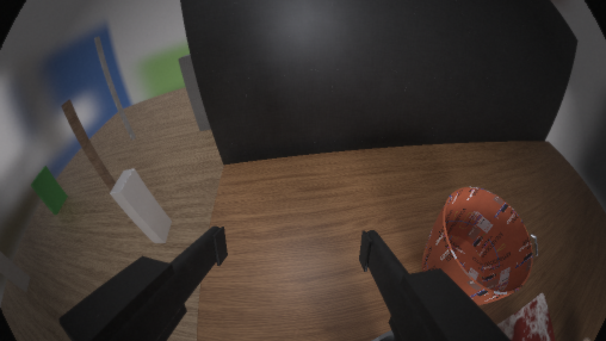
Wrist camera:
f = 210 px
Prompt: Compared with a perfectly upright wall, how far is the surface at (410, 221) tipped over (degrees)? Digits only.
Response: 90

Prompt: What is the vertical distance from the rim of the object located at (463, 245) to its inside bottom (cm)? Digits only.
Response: 9

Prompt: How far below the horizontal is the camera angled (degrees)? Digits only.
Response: 41

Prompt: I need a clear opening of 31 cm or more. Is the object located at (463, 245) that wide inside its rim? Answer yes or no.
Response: no

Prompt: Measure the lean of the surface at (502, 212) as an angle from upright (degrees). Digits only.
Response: 3

